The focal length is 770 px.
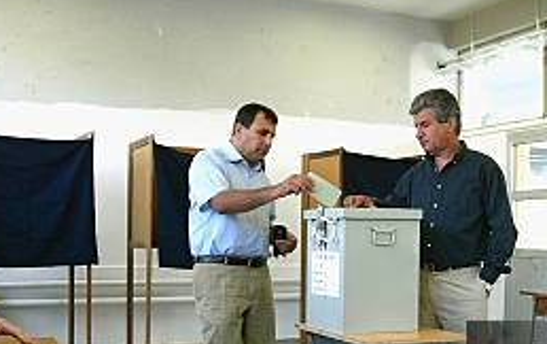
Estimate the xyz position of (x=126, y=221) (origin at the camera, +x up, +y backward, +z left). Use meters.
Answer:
(-0.40, -6.21, 1.15)

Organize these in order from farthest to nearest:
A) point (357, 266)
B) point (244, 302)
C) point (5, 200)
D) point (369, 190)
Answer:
point (369, 190)
point (5, 200)
point (244, 302)
point (357, 266)

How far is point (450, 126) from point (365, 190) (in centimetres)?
283

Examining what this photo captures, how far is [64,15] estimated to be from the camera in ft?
20.4

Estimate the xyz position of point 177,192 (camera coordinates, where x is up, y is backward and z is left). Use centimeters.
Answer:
(-15, -542, 65)

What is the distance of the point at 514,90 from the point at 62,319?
421 cm

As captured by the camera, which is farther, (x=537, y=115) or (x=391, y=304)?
(x=537, y=115)

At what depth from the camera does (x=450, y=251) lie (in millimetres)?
3188

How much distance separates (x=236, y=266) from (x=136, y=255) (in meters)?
3.10

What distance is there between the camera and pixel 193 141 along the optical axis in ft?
21.1

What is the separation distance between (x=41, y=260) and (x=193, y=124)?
181 cm

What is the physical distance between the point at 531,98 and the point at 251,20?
8.08ft

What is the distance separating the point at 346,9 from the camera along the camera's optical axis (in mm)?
7064

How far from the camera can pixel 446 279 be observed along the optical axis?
3.20 metres

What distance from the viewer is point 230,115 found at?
655 centimetres

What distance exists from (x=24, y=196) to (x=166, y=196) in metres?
0.90

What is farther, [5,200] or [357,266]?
[5,200]

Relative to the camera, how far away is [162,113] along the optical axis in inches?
252

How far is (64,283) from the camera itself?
5.99 m

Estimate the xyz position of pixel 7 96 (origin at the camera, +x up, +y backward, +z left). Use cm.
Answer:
(54, -599, 194)

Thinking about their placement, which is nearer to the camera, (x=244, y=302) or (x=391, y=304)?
(x=391, y=304)

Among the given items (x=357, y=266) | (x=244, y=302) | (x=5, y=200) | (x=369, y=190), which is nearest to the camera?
(x=357, y=266)

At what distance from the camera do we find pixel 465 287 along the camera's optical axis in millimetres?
3180
